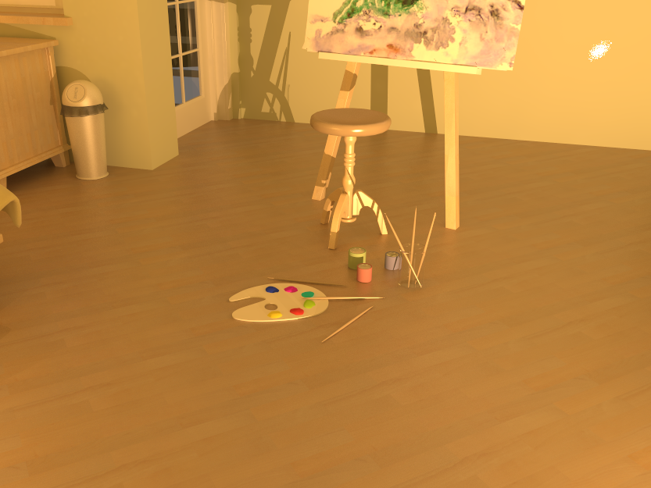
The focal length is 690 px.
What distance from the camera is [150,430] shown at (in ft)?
6.20

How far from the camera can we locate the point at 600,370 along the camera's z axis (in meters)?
2.20

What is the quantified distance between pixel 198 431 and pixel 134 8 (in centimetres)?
265

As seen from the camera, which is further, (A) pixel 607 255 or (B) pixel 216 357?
(A) pixel 607 255

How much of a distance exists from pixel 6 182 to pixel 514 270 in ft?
9.07

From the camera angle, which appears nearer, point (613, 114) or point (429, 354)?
point (429, 354)

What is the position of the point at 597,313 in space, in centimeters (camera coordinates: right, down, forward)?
(99, 25, 255)

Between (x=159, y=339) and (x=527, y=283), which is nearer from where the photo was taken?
(x=159, y=339)

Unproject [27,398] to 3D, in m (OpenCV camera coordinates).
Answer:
(-0.88, 0.45, 2.01)

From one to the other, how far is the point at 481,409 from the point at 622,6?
3.34m

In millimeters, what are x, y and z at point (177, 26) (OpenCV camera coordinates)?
(-979, -1436, 4584)

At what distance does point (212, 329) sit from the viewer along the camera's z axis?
240cm

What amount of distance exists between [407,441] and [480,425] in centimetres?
22

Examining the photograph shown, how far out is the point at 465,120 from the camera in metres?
4.87

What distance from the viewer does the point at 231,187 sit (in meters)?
3.81

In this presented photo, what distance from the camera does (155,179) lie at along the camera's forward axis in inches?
154

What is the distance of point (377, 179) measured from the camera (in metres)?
3.97

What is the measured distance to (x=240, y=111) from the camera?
5.27 metres

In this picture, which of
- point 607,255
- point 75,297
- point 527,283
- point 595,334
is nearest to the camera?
point 595,334

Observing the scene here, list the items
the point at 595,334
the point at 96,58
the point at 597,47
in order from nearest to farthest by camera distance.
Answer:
1. the point at 595,334
2. the point at 96,58
3. the point at 597,47

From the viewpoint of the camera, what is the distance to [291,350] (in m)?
2.28

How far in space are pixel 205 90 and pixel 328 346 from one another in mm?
3248

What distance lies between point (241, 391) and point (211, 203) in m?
1.67
